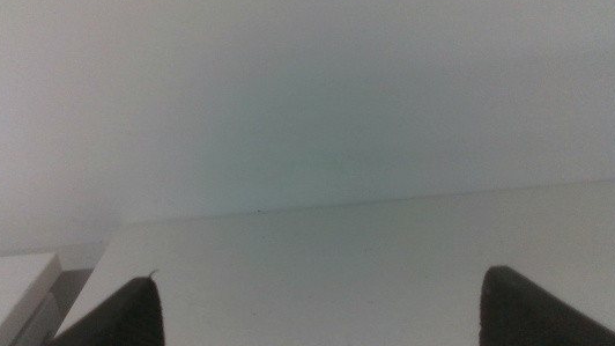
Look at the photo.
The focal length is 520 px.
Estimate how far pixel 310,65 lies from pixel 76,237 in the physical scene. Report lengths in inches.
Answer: 14.5
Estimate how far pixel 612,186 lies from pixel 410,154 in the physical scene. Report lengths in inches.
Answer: 9.8
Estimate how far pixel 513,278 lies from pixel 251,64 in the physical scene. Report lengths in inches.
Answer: 20.6
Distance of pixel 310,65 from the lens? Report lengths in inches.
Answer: 23.7
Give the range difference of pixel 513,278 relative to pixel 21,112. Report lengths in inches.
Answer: -19.6
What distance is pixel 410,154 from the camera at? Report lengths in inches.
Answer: 25.6
